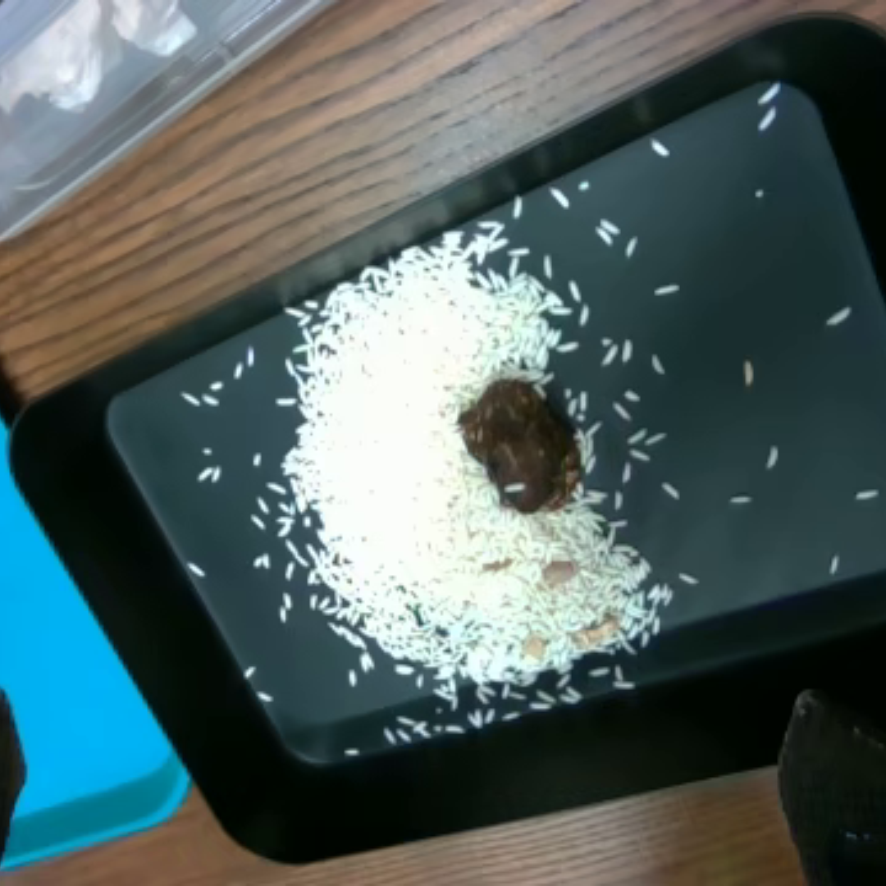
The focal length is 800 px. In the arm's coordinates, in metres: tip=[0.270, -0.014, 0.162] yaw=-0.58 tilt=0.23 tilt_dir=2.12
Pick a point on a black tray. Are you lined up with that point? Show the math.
Black tray: pixel (872, 636)
Where the gripper would land: (510, 386)
Offset right in the image ≈ 0.117 m
Offset up in the image ≈ -0.074 m
Image right, in the arm's axes = (cos(yaw), sin(yaw)) = (cos(-0.58), sin(-0.58)) = (0.836, -0.548)
Image up, in the arm's axes = (-sin(yaw), cos(yaw)) = (0.548, 0.836)
Move = offset right × image right + offset up × image up = 0.117 × (0.836, -0.548) + (-0.074) × (0.548, 0.836) = (0.057, -0.126) m
Target = tip + move = (0.270, -0.014) + (0.057, -0.126) = (0.327, -0.140) m
Length of the move = √(0.057² + (-0.126)²) = 0.138 m
Lined up (within 0.02 m)? 0.138 ≥ 0.02, so no
